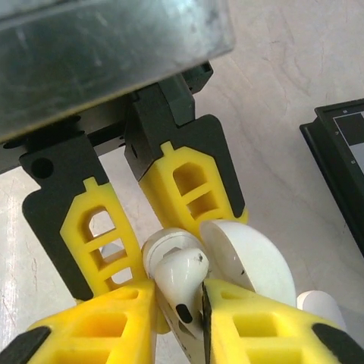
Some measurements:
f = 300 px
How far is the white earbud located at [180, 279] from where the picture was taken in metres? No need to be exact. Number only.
0.08
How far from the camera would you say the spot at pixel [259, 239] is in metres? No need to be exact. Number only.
0.09
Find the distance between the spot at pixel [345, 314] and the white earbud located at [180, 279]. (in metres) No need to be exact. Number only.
0.32
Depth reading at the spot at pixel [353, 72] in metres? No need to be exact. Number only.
0.46
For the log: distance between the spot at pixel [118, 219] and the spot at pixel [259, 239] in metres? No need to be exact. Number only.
0.04
